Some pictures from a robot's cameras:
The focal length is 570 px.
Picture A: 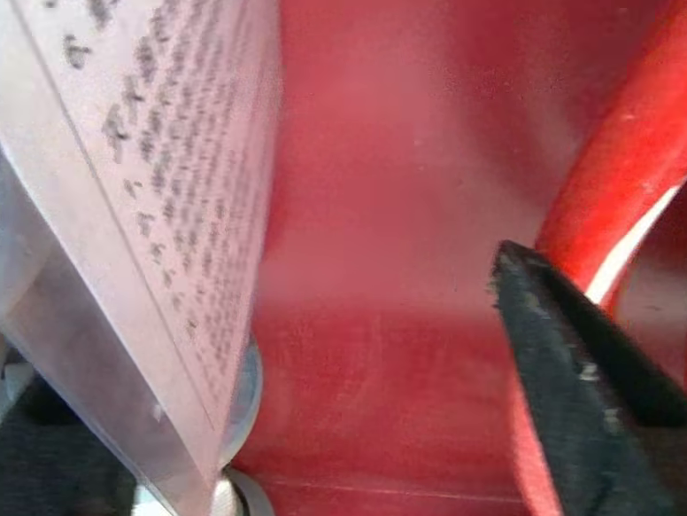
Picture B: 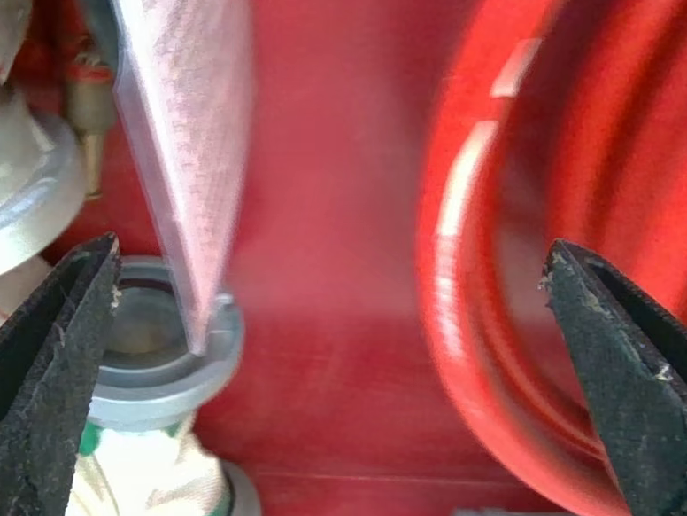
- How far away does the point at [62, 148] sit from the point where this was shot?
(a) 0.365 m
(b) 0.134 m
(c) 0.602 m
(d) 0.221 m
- d
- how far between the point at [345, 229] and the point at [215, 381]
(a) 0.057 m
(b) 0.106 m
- b
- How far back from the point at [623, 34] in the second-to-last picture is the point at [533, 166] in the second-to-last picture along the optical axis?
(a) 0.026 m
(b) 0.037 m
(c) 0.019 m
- b
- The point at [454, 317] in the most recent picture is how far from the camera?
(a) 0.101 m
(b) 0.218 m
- b
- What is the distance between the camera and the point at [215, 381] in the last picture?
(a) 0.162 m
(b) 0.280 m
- b
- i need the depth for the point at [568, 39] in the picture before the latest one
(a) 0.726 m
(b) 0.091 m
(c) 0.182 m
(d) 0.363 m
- c
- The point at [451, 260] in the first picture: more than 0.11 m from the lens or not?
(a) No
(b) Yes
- b
